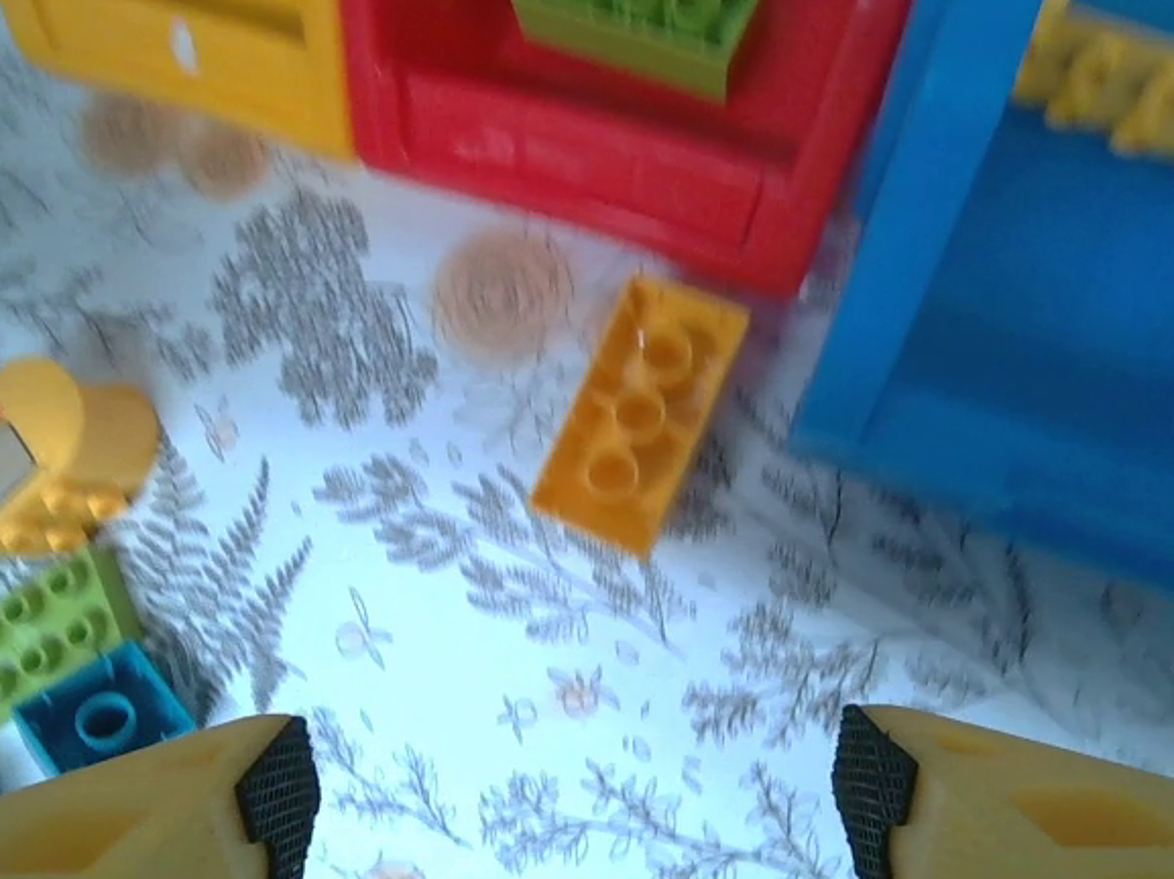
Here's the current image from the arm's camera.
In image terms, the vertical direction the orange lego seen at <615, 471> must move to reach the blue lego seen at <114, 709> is down.
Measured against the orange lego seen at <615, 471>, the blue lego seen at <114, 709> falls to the left in the image.
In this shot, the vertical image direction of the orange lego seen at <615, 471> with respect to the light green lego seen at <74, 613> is up.
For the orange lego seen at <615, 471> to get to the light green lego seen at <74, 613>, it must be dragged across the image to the left.
